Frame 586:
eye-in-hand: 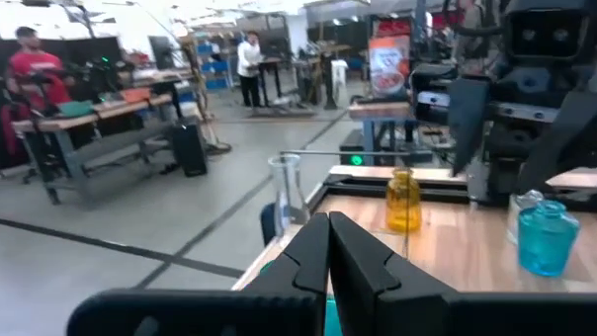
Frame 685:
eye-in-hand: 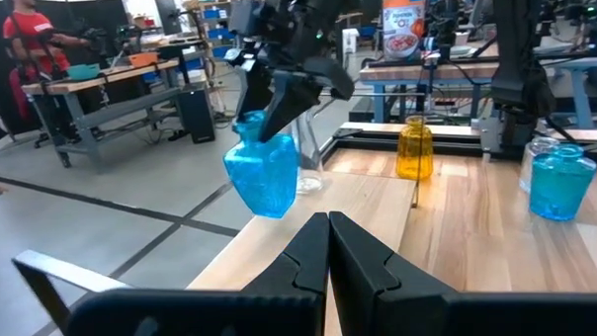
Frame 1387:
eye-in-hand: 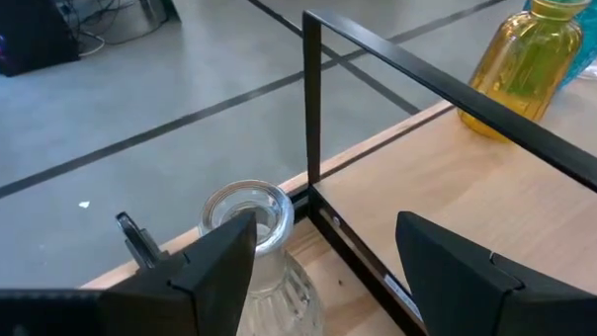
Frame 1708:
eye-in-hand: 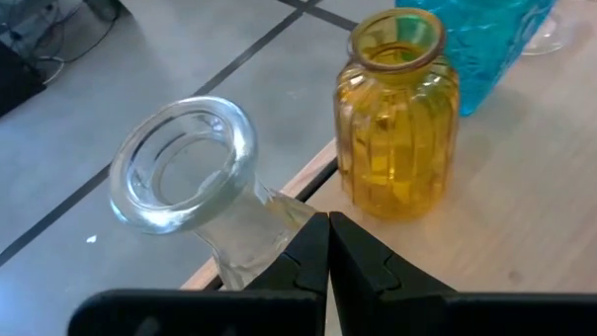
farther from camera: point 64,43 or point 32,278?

Point 64,43

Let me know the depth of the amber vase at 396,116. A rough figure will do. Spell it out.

Thirteen centimetres

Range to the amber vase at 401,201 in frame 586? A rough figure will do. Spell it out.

Fifty-seven centimetres

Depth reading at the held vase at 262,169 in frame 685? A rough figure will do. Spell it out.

Thirty-eight centimetres

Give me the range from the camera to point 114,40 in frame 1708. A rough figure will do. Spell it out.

Two hundred eighteen centimetres

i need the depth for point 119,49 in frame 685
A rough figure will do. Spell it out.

Three hundred thirty centimetres

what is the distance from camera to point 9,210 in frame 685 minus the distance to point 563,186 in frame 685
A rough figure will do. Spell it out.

Two hundred twelve centimetres

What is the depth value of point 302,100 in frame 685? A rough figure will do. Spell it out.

Thirty-six centimetres

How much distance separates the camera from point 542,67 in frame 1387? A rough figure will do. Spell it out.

Twenty-three centimetres

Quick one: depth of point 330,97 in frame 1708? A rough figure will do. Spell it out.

One hundred forty-five centimetres

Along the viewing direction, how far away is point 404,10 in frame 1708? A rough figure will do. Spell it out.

Twelve centimetres

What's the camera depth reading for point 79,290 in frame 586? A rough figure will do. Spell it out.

One hundred eighty-eight centimetres

